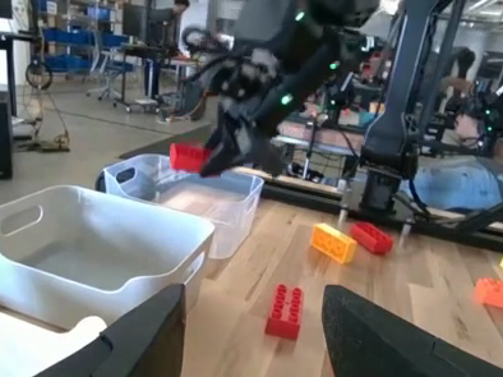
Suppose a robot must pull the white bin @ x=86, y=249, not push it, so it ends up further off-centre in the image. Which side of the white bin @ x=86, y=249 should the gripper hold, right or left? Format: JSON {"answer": "left"}
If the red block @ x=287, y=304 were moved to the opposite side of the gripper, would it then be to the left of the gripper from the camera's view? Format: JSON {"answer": "yes"}
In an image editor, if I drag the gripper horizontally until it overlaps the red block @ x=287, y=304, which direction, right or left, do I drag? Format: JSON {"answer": "right"}
